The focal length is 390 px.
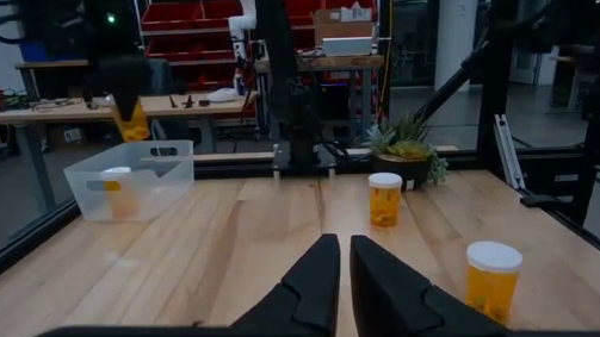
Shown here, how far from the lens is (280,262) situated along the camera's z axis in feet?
1.508

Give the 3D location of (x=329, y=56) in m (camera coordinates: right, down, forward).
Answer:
(0.176, -0.648, 2.272)

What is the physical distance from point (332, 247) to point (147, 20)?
4016mm

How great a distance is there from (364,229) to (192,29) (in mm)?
3478

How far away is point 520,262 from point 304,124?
0.478 metres

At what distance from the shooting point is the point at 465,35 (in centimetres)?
447.4

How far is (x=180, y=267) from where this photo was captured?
18.25 inches

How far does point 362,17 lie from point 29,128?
2092 millimetres

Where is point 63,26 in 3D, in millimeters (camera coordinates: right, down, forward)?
(-280, -168, 477)

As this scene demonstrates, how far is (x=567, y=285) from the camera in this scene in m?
0.383

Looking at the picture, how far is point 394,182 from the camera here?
51.9cm

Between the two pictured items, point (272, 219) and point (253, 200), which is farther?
point (253, 200)

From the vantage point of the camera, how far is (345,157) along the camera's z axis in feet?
2.548

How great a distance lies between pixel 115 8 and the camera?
500mm

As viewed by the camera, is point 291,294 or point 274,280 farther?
point 274,280

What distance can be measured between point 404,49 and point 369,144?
4224 millimetres

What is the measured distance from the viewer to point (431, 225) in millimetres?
530

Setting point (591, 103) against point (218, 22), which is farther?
point (218, 22)

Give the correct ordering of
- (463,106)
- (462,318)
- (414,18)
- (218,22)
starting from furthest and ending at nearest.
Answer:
(414,18) → (463,106) → (218,22) → (462,318)

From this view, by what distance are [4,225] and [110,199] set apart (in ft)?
7.837

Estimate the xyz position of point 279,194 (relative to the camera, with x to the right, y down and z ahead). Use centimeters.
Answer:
(-3.4, 4.6, 67.0)

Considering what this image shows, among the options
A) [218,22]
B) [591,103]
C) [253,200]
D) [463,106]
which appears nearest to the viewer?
[253,200]

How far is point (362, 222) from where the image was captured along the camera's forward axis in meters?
0.550
